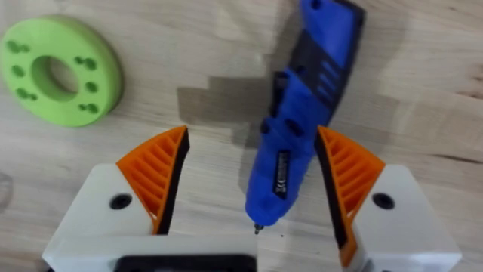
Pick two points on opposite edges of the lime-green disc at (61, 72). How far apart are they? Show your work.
True size ≈ 8.9 cm
Edge pixels: (59, 16), (63, 125)
Size in pixels = sqrt((63 - 59)^2 + (125 - 16)^2) = 109 px
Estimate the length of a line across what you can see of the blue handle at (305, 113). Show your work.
True size ≈ 4.4 cm
Edge pixels: (273, 102), (328, 122)
Size in pixels = sqrt((328 - 273)^2 + (122 - 102)^2) = 59 px
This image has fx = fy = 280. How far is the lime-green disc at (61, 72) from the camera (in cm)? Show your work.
Depth = focal length * true size / size in pixels = 280 * 8.9 / 109 = 22.9 cm
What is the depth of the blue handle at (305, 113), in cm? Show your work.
Depth = focal length * true size / size in pixels = 280 * 4.4 / 59 = 20.9 cm
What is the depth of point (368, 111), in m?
0.243
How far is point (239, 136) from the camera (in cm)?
26.1
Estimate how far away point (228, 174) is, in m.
0.281
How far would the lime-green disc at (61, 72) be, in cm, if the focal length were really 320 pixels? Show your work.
Depth = focal length * true size / size in pixels = 320 * 8.9 / 109 = 26.1 cm
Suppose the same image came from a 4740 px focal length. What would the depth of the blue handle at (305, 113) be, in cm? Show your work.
Depth = focal length * true size / size in pixels = 4740 * 4.4 / 59 = 353.5 cm
